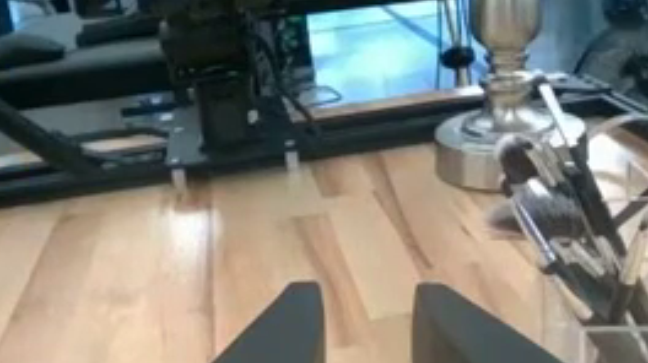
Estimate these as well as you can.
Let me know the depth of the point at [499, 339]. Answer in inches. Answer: 3.4
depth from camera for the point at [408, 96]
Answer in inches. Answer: 35.0
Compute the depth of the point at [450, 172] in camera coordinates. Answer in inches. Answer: 26.1
